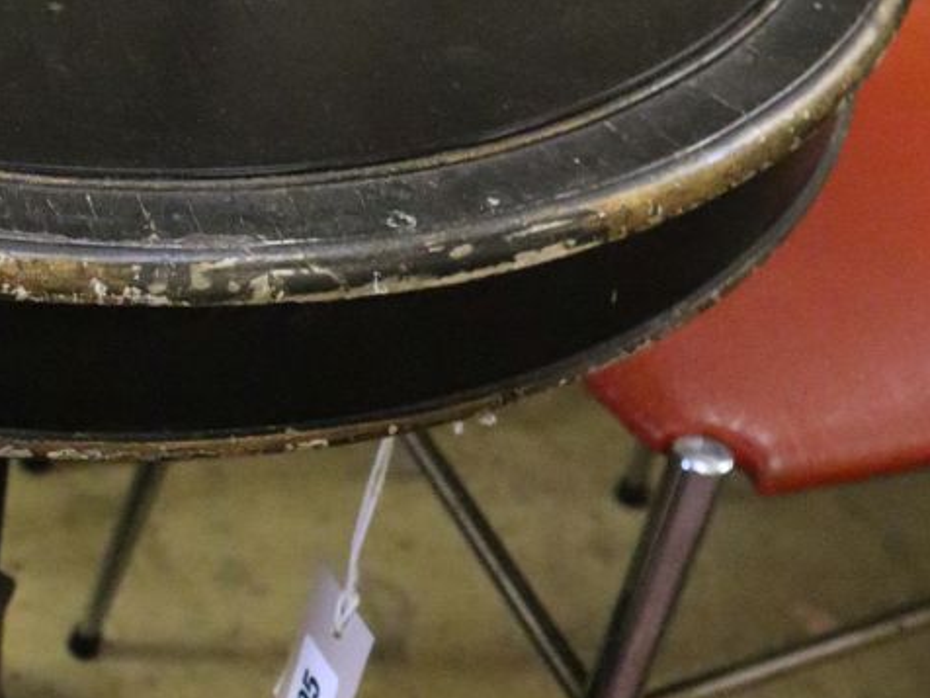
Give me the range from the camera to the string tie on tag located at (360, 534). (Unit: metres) It's about 1.29m away.
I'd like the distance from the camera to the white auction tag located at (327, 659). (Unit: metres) About 1.32m.
